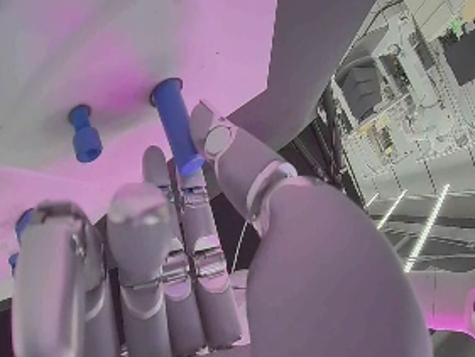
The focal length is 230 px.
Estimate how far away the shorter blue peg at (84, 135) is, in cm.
9.5
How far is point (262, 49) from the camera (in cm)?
16.3
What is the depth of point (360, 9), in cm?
18.3
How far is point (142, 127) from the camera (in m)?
0.15
